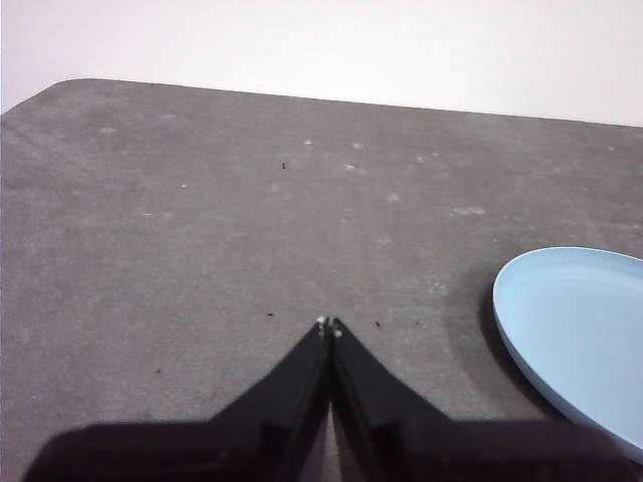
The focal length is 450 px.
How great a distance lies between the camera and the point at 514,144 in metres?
0.65

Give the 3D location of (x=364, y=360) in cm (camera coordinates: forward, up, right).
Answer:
(10.2, -2.7, 0.8)

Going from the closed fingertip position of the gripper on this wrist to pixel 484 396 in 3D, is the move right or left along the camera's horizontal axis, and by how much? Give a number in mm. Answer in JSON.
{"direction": "right", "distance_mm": 91}

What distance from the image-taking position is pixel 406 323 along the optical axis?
1.022ft

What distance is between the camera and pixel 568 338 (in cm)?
31.2

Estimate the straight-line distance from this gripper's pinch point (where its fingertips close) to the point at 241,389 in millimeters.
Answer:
141

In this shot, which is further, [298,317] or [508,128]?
[508,128]

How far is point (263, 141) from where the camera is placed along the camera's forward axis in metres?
0.56

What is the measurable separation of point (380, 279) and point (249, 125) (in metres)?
0.35

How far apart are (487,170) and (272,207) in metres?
0.29

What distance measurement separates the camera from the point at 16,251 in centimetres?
33.1

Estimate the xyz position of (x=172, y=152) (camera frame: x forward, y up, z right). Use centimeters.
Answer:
(50.6, 9.9, -17.4)

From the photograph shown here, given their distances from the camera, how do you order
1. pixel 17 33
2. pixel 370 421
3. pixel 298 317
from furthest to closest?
pixel 17 33 > pixel 298 317 > pixel 370 421

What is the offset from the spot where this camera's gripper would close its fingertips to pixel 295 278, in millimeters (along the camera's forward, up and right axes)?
(207, -1, -25)

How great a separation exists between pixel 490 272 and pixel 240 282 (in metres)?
0.20

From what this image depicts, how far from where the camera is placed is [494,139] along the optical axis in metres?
0.66

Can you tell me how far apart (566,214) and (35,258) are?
485 millimetres

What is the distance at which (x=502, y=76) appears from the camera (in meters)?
0.74

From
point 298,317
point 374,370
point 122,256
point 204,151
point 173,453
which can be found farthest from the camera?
point 204,151

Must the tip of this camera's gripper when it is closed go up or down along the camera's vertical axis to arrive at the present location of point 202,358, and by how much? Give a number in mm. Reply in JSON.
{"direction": "down", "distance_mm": 42}

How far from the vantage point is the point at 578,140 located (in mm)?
696

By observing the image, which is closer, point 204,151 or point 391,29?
point 204,151

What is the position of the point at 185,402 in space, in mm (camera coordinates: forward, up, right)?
(242, -85, -76)

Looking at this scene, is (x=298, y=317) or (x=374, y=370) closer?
(x=374, y=370)

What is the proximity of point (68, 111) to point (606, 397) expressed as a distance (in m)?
0.63

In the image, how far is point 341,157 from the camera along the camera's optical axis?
21.56 inches

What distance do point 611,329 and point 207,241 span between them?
308 mm
